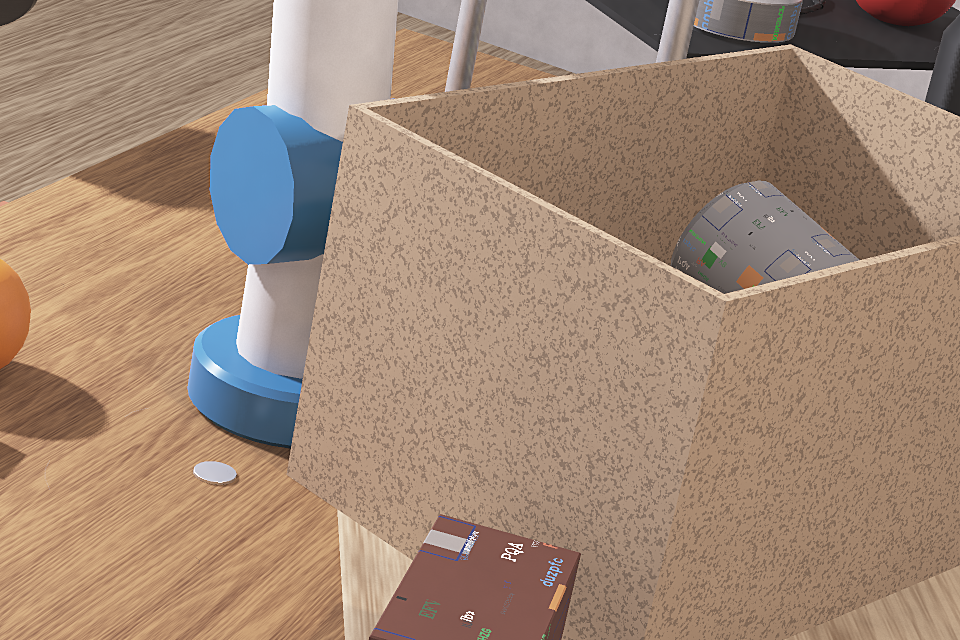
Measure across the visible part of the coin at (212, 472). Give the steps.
Actual span ≈ 2.3 cm
Edge pixels: (194, 469), (235, 477)
Apparent span = √((235 − 194)² + (477 − 469)²) = 42 px
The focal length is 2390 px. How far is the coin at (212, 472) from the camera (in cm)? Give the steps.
Distance = focal length × actual span ÷ apparent span = 2390 × 2.3 ÷ 42 = 130.9 cm
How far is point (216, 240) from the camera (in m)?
1.624
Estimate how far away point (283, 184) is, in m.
1.300
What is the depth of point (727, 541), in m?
1.181
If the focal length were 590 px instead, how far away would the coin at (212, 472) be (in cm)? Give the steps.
Distance = focal length × actual span ÷ apparent span = 590 × 2.3 ÷ 42 = 32.3 cm
